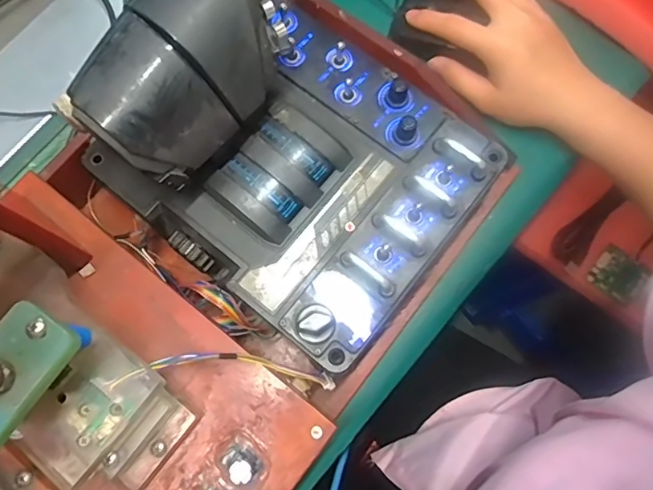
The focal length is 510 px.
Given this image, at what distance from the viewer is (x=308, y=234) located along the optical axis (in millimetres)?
327

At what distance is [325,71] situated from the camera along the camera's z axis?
355 mm

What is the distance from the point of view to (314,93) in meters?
0.351

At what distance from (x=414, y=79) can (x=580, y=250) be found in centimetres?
36.0

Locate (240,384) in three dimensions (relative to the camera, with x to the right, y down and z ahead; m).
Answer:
(-0.050, 0.080, 0.293)

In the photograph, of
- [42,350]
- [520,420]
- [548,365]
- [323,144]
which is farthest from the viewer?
[548,365]

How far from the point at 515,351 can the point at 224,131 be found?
3.030 ft

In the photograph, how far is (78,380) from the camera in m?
0.253

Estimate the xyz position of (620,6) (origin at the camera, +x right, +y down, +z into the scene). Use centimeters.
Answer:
(22.8, -18.5, 41.0)

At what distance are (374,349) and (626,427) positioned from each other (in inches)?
6.13

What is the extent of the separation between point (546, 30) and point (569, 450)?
11.36 inches

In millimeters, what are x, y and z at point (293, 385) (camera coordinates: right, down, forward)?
(-19, 82, 300)

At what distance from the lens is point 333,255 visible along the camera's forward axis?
1.062 ft

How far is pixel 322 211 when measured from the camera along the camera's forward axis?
33.1cm

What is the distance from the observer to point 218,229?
32.8 cm

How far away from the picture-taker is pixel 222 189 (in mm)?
324

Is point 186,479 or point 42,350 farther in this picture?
point 186,479

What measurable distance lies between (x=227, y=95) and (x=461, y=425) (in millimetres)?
380

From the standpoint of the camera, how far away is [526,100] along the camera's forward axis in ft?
1.275

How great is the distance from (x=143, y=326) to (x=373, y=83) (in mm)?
217

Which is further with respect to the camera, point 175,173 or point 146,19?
point 175,173

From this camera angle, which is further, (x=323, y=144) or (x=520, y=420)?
(x=520, y=420)

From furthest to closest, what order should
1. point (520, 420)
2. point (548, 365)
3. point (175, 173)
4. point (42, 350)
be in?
point (548, 365)
point (520, 420)
point (175, 173)
point (42, 350)
